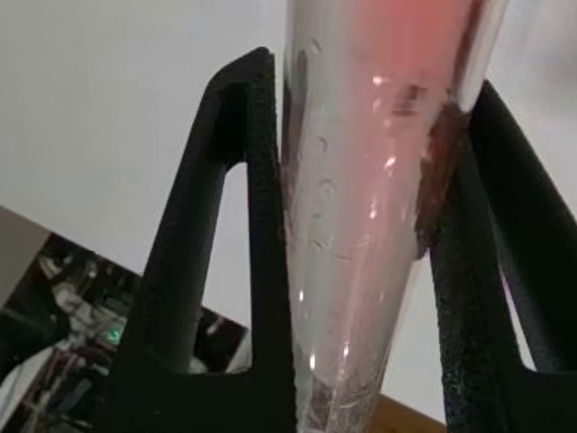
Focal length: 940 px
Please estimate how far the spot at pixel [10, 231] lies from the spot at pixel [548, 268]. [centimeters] I get 81.3 cm.
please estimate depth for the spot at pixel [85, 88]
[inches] 12.8 in, roughly.
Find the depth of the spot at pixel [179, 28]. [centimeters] The spot at pixel [179, 28] sits about 26.3 cm away.
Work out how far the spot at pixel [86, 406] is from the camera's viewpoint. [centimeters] That's 280.2 cm.
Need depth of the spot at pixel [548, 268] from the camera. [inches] That's 3.8 in.
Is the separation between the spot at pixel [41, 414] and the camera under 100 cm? no
